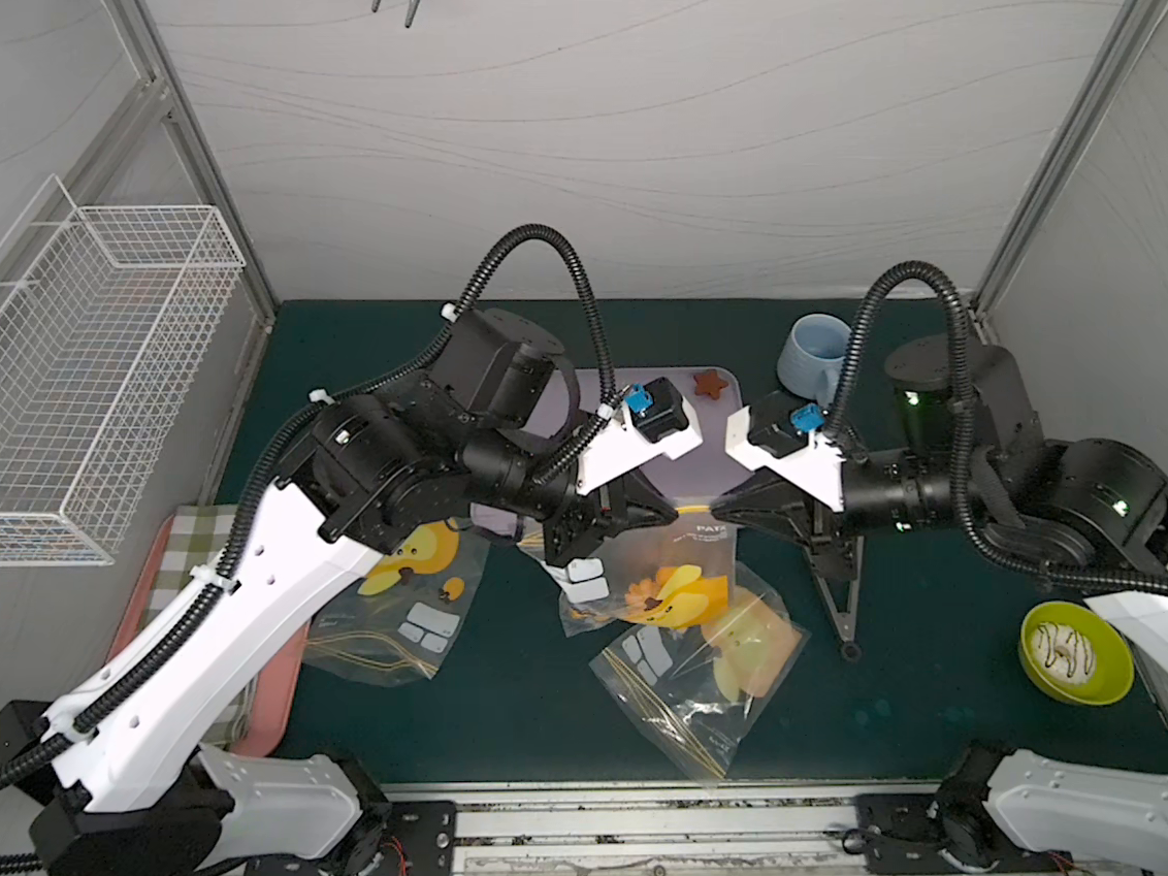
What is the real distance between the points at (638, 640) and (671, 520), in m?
0.327
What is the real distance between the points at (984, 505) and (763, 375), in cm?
70.0
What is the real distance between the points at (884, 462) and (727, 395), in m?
0.611
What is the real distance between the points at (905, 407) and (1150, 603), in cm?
15.8
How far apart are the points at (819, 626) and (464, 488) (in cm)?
62.1
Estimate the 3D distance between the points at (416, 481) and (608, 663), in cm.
49.8
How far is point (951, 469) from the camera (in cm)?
44.6
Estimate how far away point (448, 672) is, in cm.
83.3
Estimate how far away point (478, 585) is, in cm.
91.3
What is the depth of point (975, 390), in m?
0.427
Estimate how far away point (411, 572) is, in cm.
94.1
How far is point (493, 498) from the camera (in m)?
0.498
